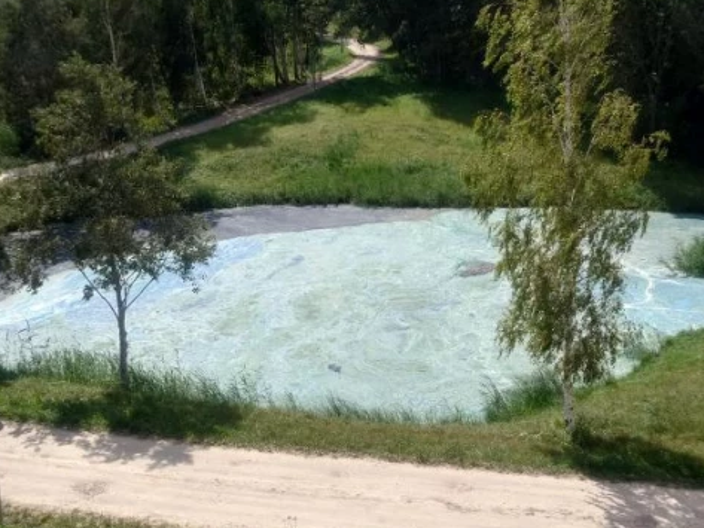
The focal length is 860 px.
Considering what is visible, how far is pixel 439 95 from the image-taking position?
5731 cm

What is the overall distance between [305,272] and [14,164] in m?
21.9

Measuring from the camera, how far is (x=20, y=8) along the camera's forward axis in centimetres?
4508

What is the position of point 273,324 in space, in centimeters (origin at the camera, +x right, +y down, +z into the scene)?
(-260, 201, 2847)

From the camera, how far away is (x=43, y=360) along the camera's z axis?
2427cm

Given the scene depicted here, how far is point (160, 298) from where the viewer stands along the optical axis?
1237 inches

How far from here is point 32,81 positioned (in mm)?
45549

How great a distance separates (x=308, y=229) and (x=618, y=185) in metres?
23.5

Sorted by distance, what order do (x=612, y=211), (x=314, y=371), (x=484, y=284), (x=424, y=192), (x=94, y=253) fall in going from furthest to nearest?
1. (x=424, y=192)
2. (x=484, y=284)
3. (x=314, y=371)
4. (x=94, y=253)
5. (x=612, y=211)

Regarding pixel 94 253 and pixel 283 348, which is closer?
pixel 94 253

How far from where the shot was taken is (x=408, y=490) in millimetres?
16125

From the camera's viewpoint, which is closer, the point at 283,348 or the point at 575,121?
the point at 575,121

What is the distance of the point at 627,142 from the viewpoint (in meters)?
16.3

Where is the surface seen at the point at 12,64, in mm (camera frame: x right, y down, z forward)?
(-17654, -10382, 45394)

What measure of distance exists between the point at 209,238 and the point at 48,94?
2885 centimetres

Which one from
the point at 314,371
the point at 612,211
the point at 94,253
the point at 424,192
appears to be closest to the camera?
the point at 612,211

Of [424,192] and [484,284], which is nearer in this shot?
[484,284]

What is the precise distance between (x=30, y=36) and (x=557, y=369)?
37475mm

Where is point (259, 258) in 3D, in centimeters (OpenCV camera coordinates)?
(-373, -24, 3498)

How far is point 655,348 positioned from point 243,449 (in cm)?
1306

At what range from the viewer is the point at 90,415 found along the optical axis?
19.6m

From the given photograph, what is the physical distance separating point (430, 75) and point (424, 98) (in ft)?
14.1

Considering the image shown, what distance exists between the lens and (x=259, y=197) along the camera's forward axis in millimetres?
42299
